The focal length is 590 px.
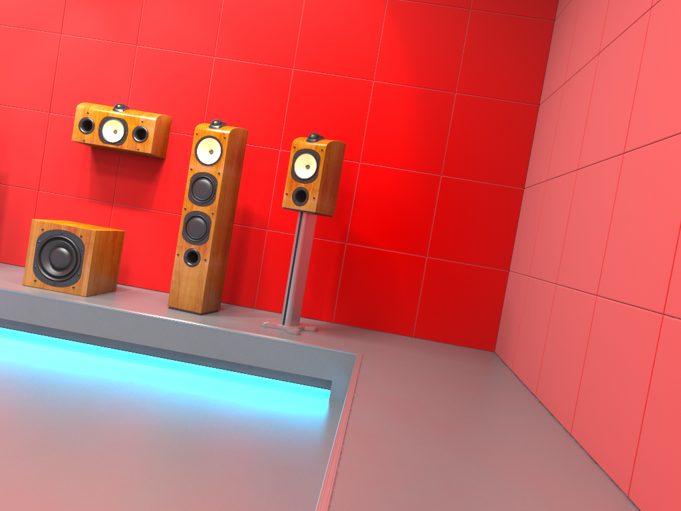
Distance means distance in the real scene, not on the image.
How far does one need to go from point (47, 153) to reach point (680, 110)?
139 inches

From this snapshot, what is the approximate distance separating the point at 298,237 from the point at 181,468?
5.00ft

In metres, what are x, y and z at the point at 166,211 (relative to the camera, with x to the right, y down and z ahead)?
(-1.09, -0.27, 3.71)

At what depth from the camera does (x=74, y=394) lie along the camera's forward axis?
2.36 metres

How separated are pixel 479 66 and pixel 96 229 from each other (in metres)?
2.38

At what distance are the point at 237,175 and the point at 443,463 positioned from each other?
215 centimetres

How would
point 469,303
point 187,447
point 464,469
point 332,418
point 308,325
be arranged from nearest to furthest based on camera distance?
point 464,469 → point 187,447 → point 332,418 → point 308,325 → point 469,303

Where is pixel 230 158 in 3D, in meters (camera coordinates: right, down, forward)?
(-0.59, -0.52, 3.17)

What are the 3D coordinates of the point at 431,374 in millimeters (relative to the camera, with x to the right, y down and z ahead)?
(413, 540, 2667)

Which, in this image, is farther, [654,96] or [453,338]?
[453,338]

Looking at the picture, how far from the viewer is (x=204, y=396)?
2.62 metres

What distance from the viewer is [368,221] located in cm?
361

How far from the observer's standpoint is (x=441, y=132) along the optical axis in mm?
3555

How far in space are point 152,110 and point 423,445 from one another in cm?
284

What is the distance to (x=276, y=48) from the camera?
3.62 metres

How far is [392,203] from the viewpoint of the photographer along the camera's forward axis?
3.59 meters

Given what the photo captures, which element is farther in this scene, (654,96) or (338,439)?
(654,96)

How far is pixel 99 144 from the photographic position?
11.5 ft

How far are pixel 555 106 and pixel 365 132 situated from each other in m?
1.10

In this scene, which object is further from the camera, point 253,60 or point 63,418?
point 253,60

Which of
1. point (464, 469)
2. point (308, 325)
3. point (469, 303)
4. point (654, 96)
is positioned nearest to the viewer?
point (464, 469)

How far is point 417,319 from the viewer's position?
3602mm

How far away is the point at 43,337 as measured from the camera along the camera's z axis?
315cm
